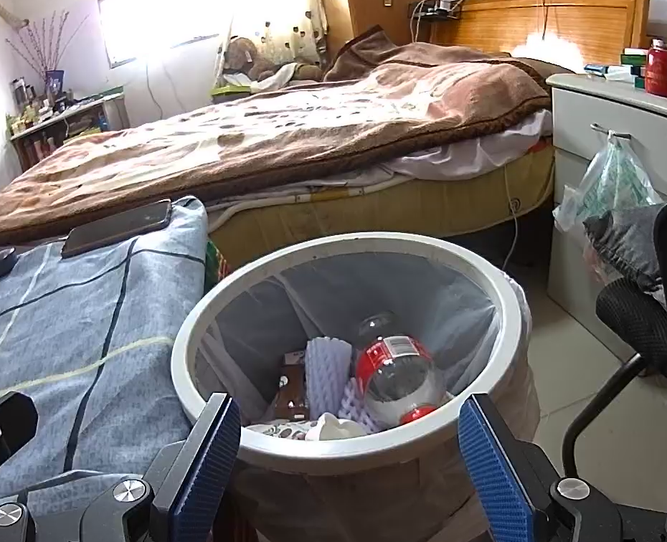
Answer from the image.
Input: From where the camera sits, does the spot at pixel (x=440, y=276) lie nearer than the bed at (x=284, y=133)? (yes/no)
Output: Yes
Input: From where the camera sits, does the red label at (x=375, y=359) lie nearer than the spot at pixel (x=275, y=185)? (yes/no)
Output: Yes
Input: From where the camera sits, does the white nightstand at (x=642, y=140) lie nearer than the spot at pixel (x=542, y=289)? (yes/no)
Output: Yes
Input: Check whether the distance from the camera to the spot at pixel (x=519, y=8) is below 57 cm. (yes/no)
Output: No
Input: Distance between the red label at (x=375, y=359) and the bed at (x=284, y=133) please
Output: Estimated: 921 mm.
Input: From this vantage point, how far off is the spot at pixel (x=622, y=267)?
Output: Estimated at 439 mm.
